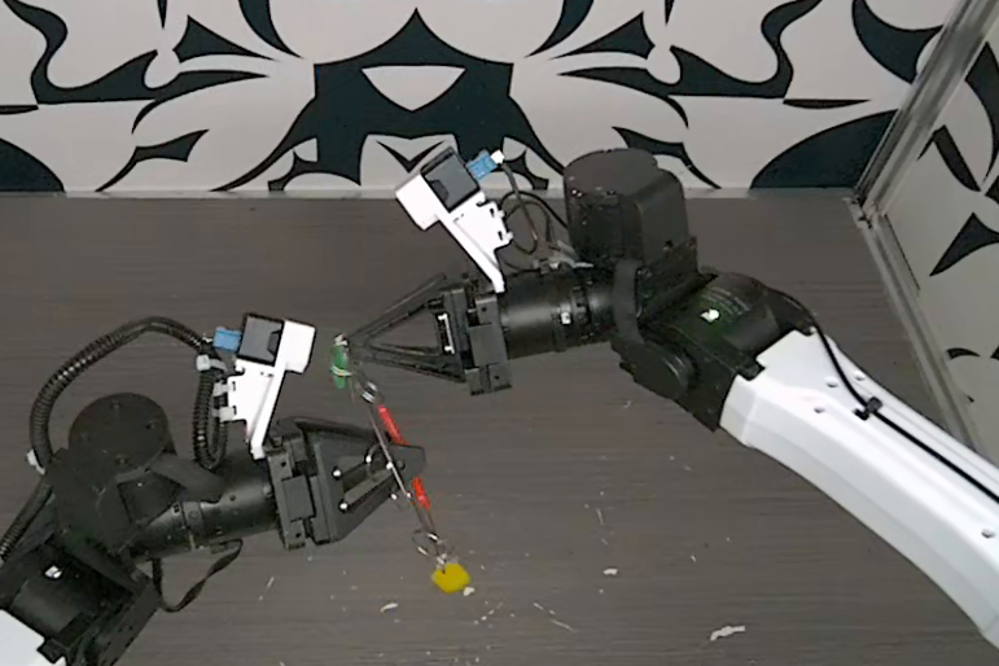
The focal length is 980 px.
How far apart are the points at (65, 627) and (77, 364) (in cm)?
15.4
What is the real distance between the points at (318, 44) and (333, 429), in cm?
56.9
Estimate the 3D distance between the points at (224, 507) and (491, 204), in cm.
25.5
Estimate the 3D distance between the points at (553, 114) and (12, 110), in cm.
64.4
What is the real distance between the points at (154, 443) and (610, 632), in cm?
52.5
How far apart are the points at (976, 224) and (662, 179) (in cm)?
73.0
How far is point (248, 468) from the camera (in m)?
0.62
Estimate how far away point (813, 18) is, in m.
1.09
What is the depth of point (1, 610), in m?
0.55
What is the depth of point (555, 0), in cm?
107.6
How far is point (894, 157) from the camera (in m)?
1.20
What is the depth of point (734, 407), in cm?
54.5
